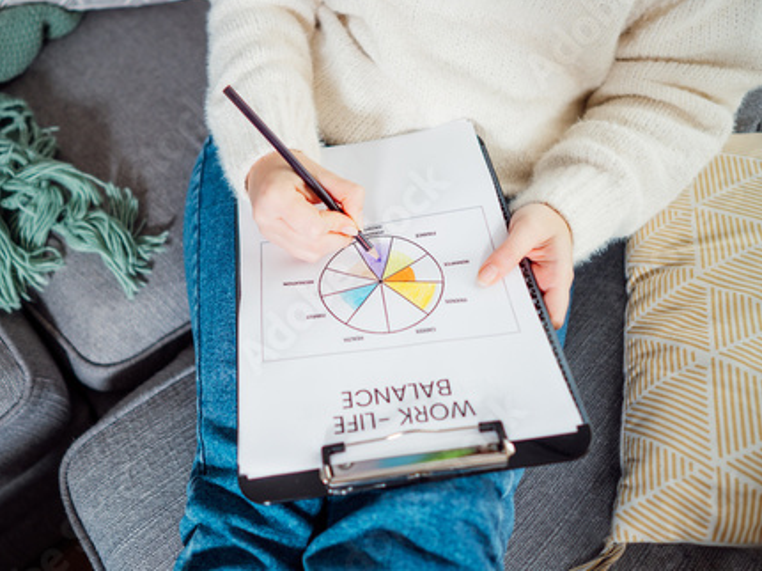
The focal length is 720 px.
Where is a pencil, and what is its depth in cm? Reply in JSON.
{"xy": [293, 162], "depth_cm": 51.1}
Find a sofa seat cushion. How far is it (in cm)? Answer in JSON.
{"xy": [135, 149], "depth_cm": 82.4}
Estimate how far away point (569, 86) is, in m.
0.62
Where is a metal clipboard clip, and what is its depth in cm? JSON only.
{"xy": [413, 461], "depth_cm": 44.3}
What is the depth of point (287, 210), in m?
0.51
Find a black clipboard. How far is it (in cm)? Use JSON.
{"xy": [429, 463], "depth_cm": 44.2}
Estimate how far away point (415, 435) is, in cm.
45.3
